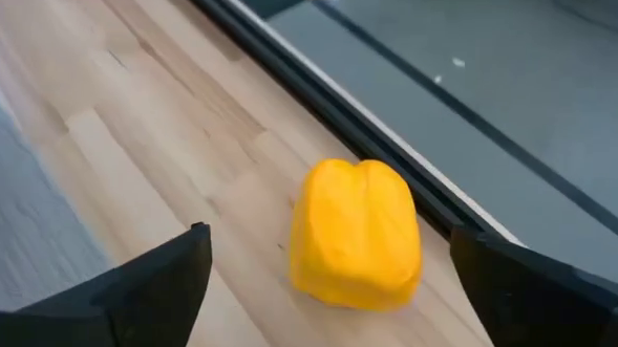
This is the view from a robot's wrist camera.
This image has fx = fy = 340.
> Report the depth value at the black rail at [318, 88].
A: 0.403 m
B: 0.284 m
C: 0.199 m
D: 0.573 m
B
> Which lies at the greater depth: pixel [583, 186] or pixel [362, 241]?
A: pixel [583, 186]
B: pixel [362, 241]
A
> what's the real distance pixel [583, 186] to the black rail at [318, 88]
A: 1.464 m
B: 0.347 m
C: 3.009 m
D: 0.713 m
A
